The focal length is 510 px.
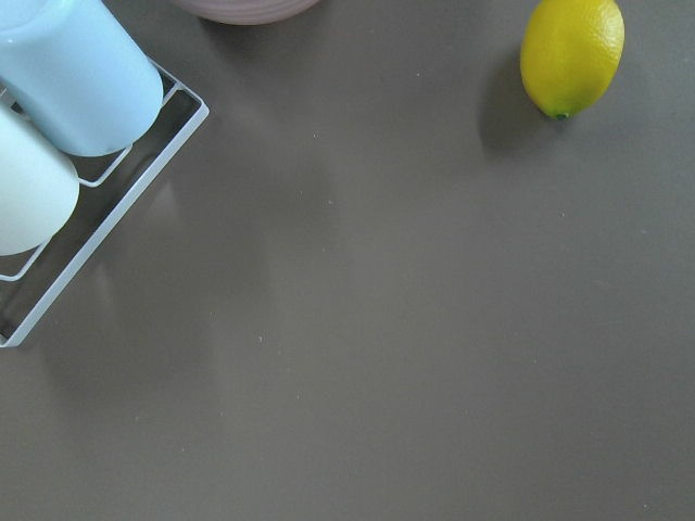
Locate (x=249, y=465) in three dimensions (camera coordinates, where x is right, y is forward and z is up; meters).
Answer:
(-0.069, 0.353, -0.141)

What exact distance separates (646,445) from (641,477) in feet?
0.071

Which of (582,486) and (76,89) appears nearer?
(76,89)

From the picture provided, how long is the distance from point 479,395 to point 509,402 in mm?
21

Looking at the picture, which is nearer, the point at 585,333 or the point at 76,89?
the point at 76,89

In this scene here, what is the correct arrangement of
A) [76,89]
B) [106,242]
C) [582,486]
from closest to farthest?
1. [76,89]
2. [582,486]
3. [106,242]

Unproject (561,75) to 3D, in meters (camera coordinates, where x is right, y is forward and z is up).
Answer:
(0.140, 0.330, 0.123)

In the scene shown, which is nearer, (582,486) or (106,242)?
(582,486)

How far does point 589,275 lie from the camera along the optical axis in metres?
0.361

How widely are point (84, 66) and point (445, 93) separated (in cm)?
24.4

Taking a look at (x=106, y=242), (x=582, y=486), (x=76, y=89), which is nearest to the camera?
(x=76, y=89)

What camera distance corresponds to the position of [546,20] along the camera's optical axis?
32.9 centimetres

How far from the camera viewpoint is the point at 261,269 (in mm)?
369

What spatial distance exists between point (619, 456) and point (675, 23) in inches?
12.73

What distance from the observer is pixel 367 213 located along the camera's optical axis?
0.371m

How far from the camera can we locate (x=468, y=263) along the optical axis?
1.197ft

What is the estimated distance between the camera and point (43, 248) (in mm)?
374

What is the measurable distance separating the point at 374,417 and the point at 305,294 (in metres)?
0.099

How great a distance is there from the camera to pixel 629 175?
1.209ft

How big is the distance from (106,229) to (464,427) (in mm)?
296

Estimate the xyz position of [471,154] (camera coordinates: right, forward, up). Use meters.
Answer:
(0.092, 0.374, 0.081)

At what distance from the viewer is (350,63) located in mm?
385

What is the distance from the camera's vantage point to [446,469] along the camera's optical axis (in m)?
0.349
